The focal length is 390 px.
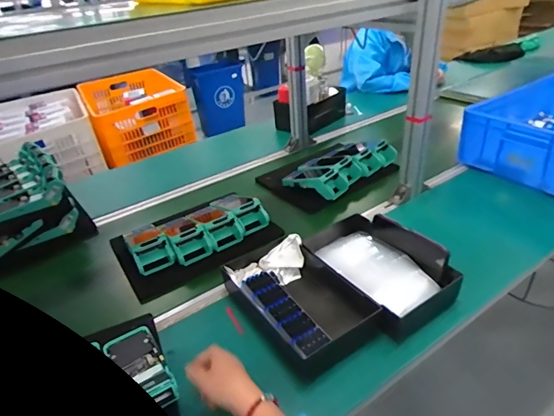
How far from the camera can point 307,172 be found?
111.4 centimetres

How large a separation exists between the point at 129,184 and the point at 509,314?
4.623 ft

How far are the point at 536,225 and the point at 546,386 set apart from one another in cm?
76.3

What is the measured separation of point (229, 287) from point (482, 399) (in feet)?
3.59

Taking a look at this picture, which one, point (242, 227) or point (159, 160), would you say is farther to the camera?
point (159, 160)

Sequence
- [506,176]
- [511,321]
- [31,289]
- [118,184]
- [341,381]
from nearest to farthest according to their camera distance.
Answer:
[341,381], [31,289], [506,176], [118,184], [511,321]

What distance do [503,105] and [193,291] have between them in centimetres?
98.5

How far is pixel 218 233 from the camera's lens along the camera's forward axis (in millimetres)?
856

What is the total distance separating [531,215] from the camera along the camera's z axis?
894mm

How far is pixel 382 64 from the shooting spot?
1.76m

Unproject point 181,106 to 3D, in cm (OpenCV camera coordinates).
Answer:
(-46.6, -49.2, 187.6)

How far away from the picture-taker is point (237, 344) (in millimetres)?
623

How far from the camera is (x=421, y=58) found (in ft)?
2.68

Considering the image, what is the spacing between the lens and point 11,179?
962 mm

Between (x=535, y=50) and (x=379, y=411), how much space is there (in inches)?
80.63

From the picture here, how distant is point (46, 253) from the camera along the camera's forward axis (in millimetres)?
870

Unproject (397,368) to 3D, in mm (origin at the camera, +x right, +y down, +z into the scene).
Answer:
(179, 240, 588)

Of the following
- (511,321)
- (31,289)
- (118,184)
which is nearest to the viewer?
(31,289)

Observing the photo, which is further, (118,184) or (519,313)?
(519,313)

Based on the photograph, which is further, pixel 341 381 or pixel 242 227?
pixel 242 227

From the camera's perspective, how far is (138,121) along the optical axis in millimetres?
1781

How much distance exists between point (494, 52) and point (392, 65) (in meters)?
0.77

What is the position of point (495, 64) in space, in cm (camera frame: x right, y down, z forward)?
(113.5, -74.5, 206.9)
